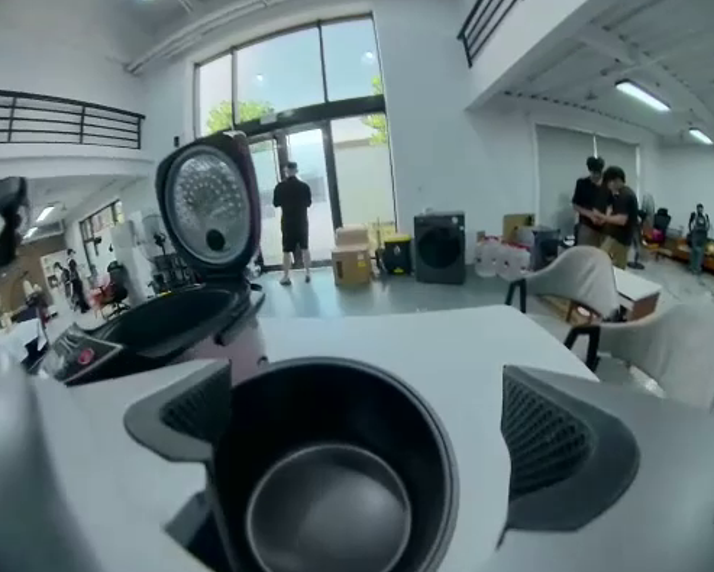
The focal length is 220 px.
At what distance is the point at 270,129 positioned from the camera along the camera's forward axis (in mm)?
2933

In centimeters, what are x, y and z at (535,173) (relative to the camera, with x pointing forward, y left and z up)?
(254.1, -280.4, 171.2)

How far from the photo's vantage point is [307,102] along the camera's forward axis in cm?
277.8

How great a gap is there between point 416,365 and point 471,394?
11.5cm

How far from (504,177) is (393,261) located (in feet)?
7.114

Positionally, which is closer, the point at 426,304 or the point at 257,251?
the point at 257,251

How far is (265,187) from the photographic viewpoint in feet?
11.102

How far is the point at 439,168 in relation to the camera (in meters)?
2.750

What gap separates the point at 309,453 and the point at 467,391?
0.840 feet

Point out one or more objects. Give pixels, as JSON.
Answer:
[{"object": "pot", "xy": [332, 509]}]

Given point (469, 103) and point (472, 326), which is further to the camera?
point (469, 103)

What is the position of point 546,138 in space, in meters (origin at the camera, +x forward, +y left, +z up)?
(2.327, -3.073, 2.309)

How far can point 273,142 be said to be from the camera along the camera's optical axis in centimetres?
307.0

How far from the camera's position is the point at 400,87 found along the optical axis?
2.395 metres

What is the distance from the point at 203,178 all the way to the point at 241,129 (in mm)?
3976

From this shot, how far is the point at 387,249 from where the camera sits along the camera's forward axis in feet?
9.709

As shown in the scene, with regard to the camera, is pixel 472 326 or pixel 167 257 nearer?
pixel 472 326

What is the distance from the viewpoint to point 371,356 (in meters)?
0.447
